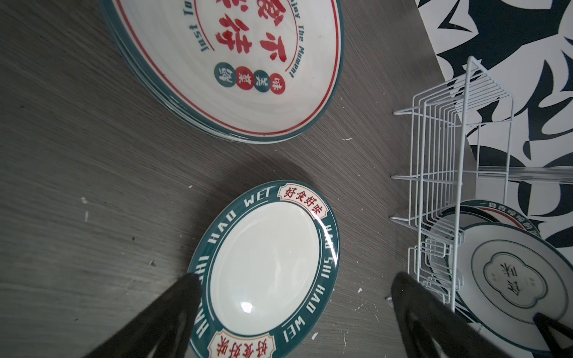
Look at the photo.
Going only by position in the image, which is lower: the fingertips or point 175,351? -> point 175,351
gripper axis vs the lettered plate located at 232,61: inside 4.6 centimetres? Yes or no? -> no
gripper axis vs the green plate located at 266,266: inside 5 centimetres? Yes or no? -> no
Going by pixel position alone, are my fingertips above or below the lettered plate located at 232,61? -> below
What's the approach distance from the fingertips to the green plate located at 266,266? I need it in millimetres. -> 81
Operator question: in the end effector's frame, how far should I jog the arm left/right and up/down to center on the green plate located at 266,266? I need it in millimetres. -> left 26, then down 86
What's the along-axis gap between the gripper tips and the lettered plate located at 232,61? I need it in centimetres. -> 12.2
